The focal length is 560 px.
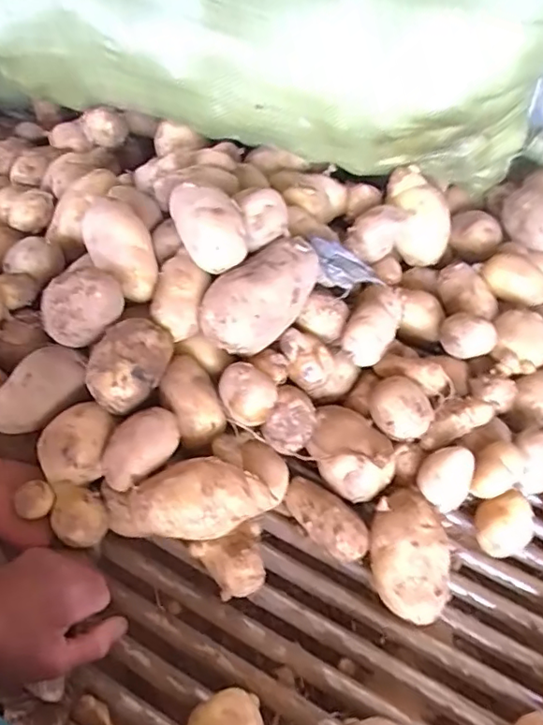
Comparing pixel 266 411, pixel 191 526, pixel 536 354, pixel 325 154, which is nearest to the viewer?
pixel 191 526

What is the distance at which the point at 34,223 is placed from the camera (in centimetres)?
59.8

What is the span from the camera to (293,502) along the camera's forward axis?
50.8 cm

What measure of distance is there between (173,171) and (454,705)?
553mm

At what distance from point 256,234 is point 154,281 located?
10.6cm

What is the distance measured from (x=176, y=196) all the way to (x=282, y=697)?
1.399 ft

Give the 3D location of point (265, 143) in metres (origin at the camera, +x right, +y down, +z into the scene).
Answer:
(-0.007, -0.265, 0.677)

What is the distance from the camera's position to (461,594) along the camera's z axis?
1.605ft

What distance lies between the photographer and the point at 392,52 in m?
0.605

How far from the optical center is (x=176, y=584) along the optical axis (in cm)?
48.8

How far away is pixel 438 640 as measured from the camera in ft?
1.542

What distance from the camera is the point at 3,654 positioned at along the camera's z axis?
38.5 cm

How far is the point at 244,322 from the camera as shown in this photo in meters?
0.480

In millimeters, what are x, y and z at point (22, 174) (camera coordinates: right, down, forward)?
(-319, -240, 715)

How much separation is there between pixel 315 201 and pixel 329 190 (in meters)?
0.057

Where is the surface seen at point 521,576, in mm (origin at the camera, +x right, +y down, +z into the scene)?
(228, 195, 508)

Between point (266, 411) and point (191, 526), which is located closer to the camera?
point (191, 526)

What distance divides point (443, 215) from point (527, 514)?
0.347 metres

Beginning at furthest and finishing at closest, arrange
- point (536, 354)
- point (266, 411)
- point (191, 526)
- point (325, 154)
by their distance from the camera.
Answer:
point (325, 154) → point (536, 354) → point (266, 411) → point (191, 526)

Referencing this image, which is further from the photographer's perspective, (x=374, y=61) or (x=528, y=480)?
(x=374, y=61)

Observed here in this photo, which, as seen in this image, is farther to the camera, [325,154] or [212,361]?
[325,154]

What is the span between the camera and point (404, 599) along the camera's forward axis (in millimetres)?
448

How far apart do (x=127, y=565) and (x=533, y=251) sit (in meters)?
0.569
